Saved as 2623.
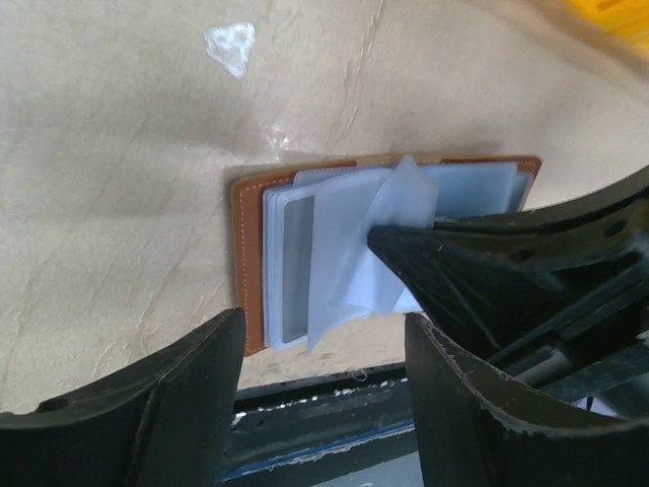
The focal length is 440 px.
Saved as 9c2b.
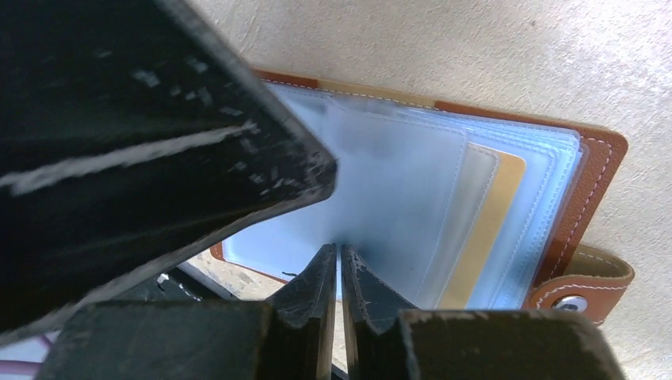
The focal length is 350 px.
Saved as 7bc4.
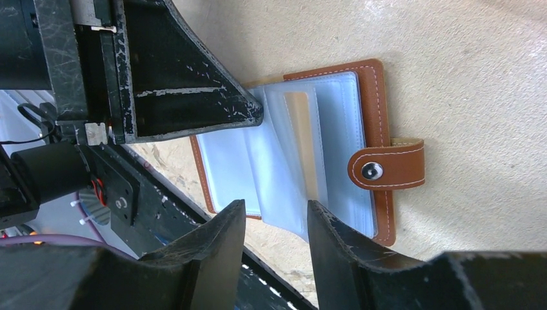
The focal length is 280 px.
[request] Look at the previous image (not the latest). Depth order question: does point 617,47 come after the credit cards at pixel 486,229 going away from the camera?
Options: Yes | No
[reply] No
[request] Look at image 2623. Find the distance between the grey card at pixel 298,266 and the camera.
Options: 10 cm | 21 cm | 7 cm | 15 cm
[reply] 21 cm
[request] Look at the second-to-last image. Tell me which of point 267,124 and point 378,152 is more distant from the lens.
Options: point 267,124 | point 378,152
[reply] point 378,152
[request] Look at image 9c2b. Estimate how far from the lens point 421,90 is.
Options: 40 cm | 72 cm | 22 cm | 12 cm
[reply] 12 cm
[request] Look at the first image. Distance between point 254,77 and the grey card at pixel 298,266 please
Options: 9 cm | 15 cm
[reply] 9 cm
